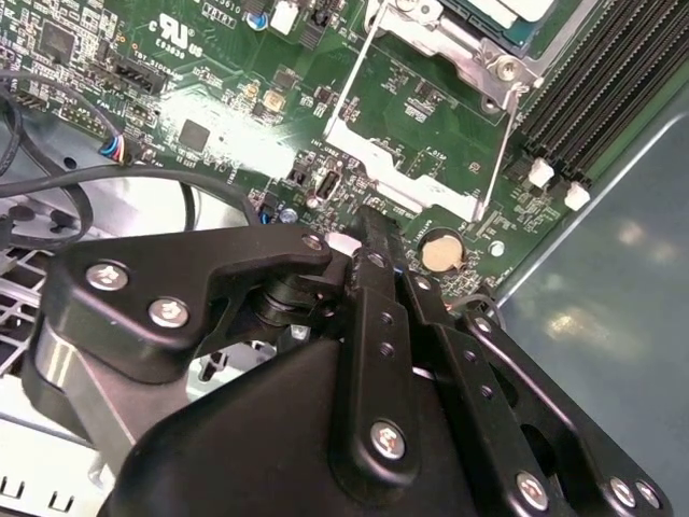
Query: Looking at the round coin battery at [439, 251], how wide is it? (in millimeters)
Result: 21 millimeters
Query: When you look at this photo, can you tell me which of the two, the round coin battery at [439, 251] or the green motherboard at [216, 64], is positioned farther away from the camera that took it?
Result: the round coin battery
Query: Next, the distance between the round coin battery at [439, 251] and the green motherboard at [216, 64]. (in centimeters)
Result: 12.7 centimeters
